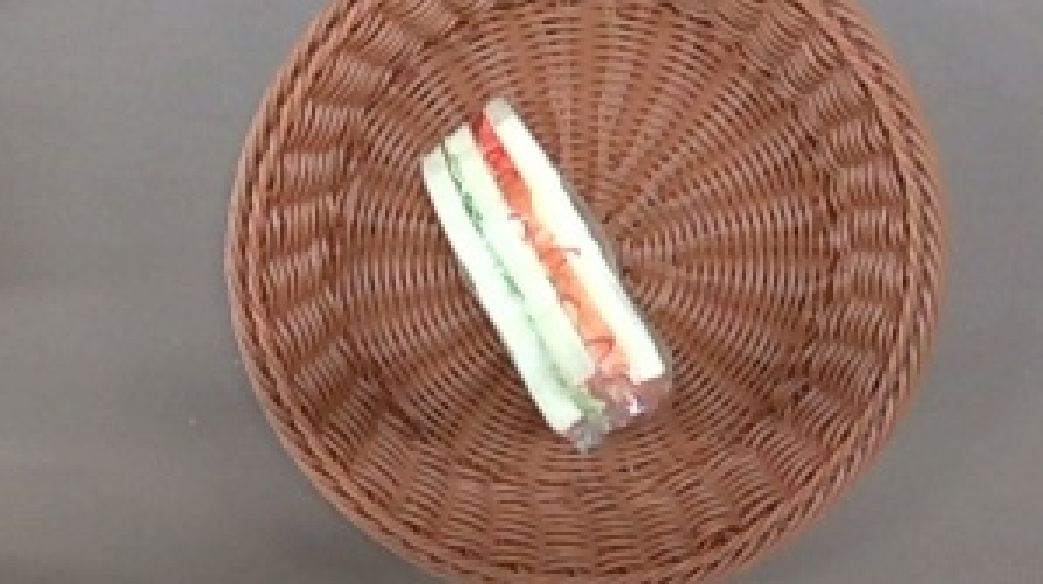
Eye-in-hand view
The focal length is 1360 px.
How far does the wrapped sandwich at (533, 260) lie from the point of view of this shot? 52.1 centimeters.
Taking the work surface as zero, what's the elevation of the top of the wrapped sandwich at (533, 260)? 12.8 centimeters.
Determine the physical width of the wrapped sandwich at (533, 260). 5.2 centimeters.
